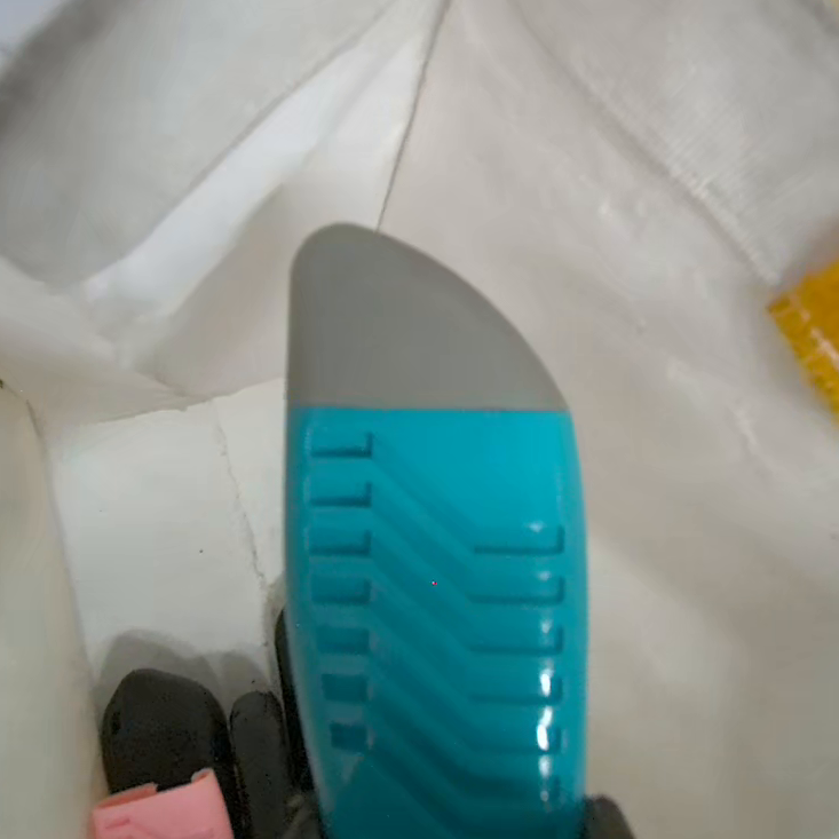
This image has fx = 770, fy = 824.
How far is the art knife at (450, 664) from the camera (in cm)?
7.9
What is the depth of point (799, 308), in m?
0.09
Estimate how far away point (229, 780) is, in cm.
23.5
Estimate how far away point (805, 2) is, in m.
0.07
